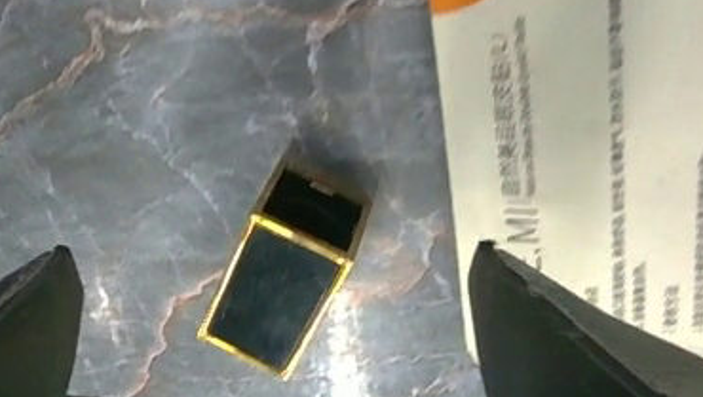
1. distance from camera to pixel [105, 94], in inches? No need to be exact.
It's about 7 inches away.
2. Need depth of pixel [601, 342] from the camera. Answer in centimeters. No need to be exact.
It's 10 centimeters away.
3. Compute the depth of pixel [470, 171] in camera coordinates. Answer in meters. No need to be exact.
Around 0.17 meters.
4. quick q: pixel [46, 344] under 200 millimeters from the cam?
yep
